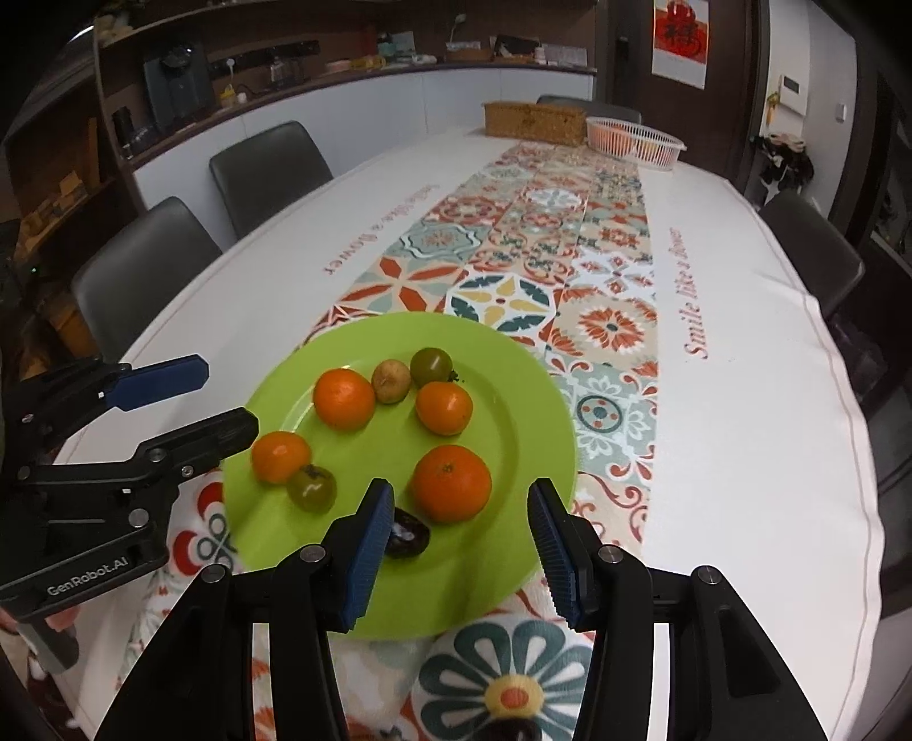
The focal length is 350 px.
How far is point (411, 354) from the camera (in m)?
0.25
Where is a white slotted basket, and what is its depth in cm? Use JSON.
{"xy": [625, 140], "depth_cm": 60.3}
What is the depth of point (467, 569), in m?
0.16
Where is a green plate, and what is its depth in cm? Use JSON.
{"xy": [476, 562], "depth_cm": 15.8}
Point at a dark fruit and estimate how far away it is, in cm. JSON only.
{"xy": [410, 536], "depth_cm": 15.8}
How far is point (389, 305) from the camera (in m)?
0.30
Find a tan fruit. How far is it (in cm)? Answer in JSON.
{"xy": [391, 379], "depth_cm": 21.7}
